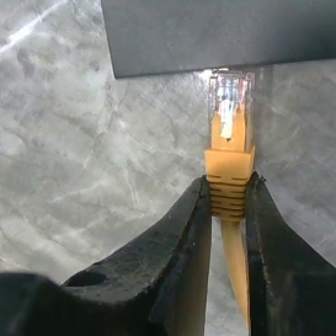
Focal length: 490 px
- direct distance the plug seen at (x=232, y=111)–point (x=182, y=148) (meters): 0.03
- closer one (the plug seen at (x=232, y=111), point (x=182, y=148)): plug seen at (x=232, y=111)
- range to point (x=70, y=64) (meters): 0.16
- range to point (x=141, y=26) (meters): 0.11
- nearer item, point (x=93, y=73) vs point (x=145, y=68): point (x=145, y=68)
